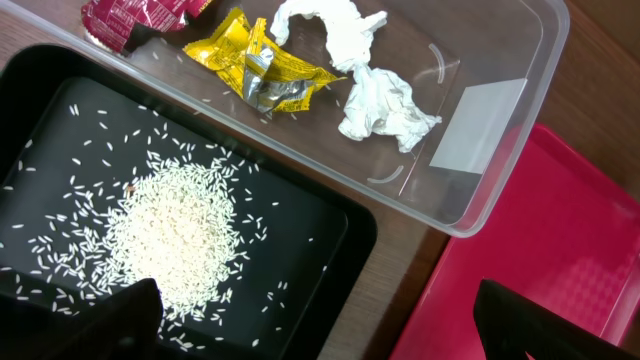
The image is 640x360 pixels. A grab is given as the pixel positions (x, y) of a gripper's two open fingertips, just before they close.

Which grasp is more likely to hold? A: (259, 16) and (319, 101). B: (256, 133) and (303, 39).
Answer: A

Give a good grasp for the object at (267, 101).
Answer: [[237, 32], [311, 116]]

